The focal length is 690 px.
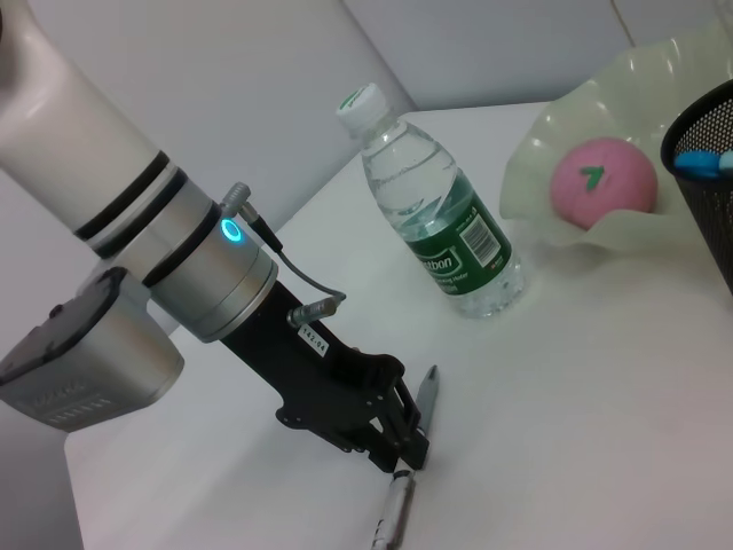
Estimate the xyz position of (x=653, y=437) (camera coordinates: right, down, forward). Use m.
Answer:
(0.137, 0.079, 0.344)

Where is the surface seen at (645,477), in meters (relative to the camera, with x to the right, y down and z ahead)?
(0.128, 0.095, 0.331)

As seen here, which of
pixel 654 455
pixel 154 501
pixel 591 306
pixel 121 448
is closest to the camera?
pixel 654 455

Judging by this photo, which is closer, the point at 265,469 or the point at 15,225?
the point at 265,469

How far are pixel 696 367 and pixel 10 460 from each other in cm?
75.2

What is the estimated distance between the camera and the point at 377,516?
0.42 metres

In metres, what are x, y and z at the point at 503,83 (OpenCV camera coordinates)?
(0.140, -0.211, 0.758)

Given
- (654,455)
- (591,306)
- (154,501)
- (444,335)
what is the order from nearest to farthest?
(654,455)
(591,306)
(444,335)
(154,501)

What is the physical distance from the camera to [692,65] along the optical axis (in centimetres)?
50.0

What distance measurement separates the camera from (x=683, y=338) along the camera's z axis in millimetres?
378

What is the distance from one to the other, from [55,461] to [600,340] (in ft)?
2.25

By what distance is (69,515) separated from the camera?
849 mm

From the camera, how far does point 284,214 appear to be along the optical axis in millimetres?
929

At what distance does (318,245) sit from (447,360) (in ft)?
1.09

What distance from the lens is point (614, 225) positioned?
40.0 centimetres

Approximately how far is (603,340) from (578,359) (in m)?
0.02

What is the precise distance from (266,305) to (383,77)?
0.67 metres

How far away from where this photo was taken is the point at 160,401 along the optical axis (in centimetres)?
72.9

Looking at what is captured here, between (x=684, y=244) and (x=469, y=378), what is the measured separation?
0.16 m

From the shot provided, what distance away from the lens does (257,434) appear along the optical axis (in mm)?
568

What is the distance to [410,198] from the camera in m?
0.44

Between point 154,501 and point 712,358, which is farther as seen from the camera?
point 154,501

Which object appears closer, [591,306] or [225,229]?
[225,229]
